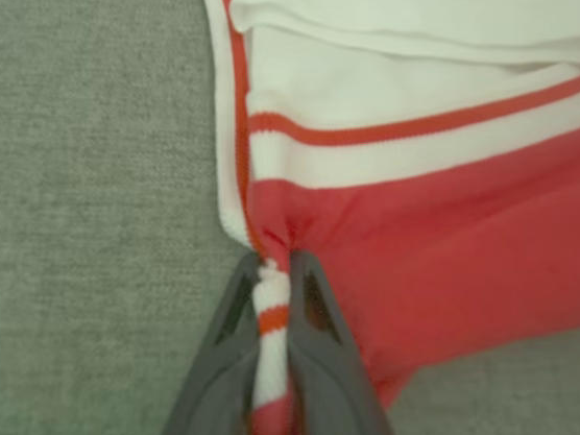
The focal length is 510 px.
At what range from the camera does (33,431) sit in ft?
0.28

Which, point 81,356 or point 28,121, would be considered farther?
point 28,121

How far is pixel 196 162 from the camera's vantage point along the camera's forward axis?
114 millimetres

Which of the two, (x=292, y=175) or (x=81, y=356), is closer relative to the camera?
(x=81, y=356)

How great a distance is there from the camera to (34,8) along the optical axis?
0.13 metres

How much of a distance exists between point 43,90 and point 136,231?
4.4 centimetres

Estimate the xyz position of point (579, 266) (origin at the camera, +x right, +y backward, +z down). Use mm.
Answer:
(63, -111, 11)

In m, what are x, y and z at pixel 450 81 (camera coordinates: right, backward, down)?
(0.041, -0.135, -0.035)

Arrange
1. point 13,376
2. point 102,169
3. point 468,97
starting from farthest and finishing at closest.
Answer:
point 468,97 → point 102,169 → point 13,376

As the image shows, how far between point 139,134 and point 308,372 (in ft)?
0.23

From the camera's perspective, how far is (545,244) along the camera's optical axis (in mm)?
112

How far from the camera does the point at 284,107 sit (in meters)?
0.12

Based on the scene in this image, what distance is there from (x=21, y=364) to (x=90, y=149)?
1.90 inches

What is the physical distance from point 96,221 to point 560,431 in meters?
0.10

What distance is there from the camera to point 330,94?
12.7 cm

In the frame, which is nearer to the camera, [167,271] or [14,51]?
[167,271]

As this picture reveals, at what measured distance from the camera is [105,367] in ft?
0.30

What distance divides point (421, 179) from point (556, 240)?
32 mm

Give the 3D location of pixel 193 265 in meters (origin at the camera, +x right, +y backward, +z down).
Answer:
(-0.020, -0.103, 0.010)

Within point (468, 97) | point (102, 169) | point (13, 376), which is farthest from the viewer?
point (468, 97)

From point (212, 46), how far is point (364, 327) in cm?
8.1

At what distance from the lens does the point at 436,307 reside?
10.3cm

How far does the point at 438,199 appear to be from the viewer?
116 millimetres
